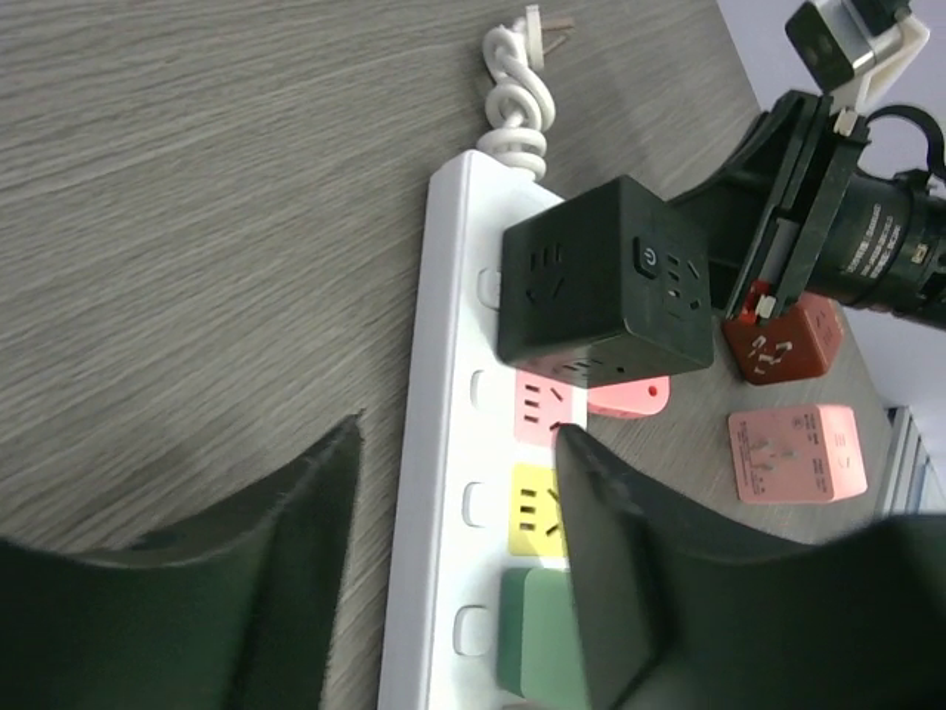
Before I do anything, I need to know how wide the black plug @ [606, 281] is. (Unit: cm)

7.8

